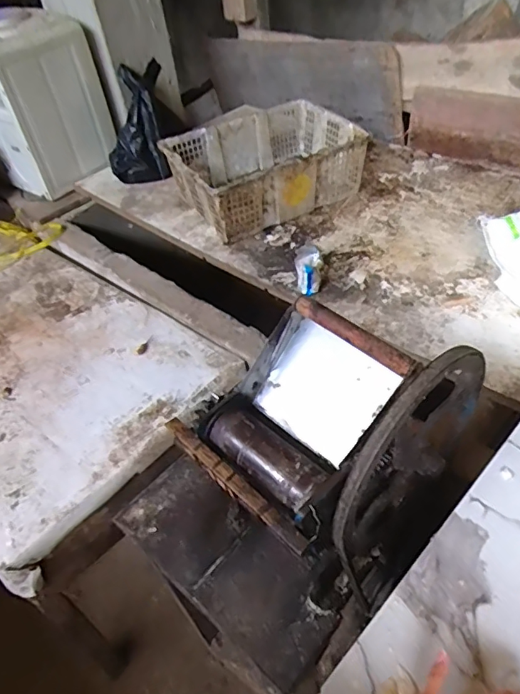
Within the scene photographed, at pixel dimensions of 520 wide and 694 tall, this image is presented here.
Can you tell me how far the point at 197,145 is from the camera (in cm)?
140.3

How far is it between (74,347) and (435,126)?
120.6 cm

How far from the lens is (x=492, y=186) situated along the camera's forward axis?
1328 mm

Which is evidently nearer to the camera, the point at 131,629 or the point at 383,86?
the point at 131,629

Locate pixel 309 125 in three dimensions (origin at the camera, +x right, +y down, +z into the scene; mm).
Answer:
(152, -675, 1509)

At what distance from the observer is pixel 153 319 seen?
114.9 cm

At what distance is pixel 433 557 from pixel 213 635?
2.455 ft

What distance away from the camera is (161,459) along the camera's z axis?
3.057 ft

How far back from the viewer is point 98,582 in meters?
1.241

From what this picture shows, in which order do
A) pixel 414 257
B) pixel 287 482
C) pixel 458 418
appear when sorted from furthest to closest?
pixel 414 257 > pixel 458 418 > pixel 287 482

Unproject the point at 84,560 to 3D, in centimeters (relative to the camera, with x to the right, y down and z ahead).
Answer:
(-30.6, 37.3, 88.6)

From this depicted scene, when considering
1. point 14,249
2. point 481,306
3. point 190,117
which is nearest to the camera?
point 481,306

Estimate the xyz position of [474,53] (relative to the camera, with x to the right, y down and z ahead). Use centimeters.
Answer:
(57.3, -78.2, 130.5)

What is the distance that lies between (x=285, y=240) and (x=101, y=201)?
2.186 ft

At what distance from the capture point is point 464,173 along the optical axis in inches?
54.87

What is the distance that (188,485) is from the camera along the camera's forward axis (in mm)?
804

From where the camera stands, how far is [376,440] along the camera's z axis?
1.445ft

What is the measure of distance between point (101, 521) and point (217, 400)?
0.407 meters

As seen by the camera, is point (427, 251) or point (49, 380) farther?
point (427, 251)

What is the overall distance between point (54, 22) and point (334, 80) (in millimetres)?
837

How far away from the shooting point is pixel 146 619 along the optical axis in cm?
123.2

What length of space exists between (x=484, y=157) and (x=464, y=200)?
0.802ft

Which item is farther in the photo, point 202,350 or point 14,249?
point 14,249
